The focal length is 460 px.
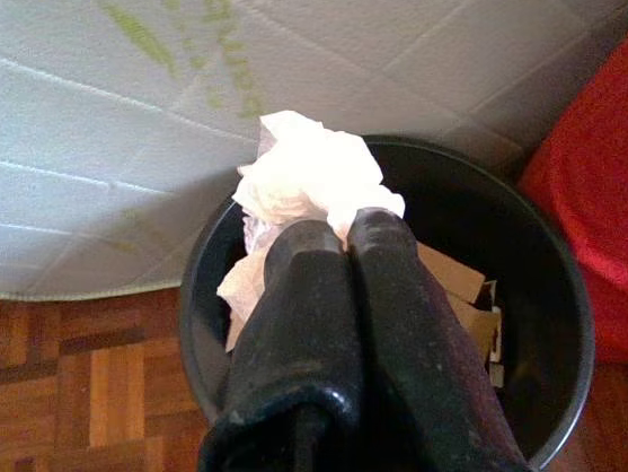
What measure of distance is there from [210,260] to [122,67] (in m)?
0.145

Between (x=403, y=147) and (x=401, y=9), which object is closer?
(x=401, y=9)

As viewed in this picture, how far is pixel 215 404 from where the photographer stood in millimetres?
323

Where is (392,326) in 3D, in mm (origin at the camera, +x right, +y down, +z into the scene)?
(10, 12, 59)

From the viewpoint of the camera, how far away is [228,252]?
355 millimetres

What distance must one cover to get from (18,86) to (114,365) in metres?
0.468

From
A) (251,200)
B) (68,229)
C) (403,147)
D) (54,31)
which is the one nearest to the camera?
(251,200)

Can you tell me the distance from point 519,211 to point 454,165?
6.2 cm

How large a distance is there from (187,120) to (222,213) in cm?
7.2

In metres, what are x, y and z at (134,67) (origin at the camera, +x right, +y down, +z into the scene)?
(-0.104, -0.097, 0.261)

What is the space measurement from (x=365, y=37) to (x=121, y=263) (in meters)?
0.417

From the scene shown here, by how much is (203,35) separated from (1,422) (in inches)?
24.89

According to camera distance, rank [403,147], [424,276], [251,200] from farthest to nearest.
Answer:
[403,147], [251,200], [424,276]

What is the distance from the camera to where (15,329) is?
0.652 meters

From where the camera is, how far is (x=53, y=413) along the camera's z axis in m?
0.618

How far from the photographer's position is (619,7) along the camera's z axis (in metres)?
0.280

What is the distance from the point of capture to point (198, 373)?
12.73 inches

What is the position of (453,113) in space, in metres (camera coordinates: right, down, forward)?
(0.113, -0.099, 0.363)

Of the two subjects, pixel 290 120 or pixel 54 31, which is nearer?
pixel 290 120

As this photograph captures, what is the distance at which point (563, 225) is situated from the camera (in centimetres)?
32.3

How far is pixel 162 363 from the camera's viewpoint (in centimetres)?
62.6

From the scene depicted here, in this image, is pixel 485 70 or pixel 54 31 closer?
pixel 54 31

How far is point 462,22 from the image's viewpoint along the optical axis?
0.271 metres
